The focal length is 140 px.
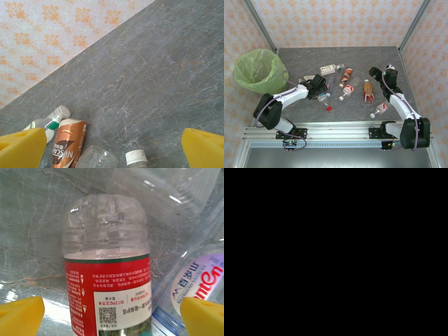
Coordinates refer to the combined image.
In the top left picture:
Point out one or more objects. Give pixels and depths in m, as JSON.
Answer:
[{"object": "brown bottle", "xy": [68, 144], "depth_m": 0.274}, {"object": "white bottle cap", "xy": [137, 157], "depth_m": 0.196}]

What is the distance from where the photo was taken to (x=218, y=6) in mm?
290

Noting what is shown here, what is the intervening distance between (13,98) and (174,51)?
753 mm

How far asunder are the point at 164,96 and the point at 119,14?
31.5cm

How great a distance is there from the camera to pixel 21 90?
643 millimetres

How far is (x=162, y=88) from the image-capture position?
0.272 metres

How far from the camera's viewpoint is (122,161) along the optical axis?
0.250m

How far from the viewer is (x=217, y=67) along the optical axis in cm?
23.5

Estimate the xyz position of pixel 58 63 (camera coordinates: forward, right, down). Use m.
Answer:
(0.556, -0.225, -0.079)

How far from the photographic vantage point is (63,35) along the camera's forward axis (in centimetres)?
46.7

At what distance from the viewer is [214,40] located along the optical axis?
0.260 meters

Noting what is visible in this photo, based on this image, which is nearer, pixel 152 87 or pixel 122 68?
pixel 152 87

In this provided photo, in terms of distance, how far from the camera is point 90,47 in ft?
1.651

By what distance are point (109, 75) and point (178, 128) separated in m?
0.216

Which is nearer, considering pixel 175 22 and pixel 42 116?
pixel 175 22

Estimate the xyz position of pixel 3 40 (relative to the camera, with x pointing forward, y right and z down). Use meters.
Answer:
(0.451, -0.365, -0.141)

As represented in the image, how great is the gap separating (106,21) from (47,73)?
1.113 ft
